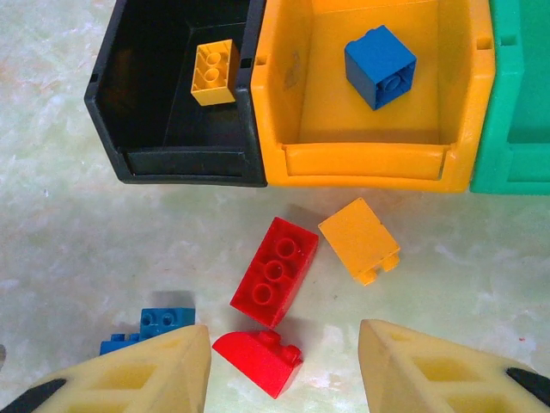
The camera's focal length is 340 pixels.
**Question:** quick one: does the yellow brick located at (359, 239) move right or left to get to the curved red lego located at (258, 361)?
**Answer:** left

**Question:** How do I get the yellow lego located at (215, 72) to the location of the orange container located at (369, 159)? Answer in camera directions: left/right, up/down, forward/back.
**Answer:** right 10.5 cm, down 8.2 cm, back 7.8 cm

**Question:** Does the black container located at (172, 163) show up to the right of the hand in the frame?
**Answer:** no

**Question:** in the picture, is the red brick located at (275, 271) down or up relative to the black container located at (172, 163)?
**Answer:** down

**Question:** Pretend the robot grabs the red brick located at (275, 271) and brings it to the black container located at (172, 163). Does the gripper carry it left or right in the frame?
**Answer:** left

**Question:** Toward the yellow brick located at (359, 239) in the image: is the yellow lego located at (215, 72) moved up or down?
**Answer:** down

